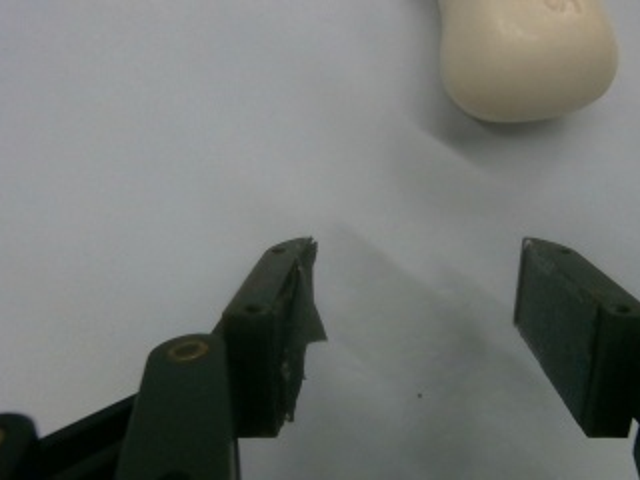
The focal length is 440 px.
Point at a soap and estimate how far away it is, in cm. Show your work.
Position in the image: (527, 53)
Opposite edges: (441, 62), (617, 62)
Span in the image = 617 - 441 = 176 px
Physical span ~ 4.8 cm
Distance = focal length * physical span / span in the image = 440 * 4.8 / 176 = 12.0 cm
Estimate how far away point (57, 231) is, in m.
0.126
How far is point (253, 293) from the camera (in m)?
0.074
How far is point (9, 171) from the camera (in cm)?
12.8
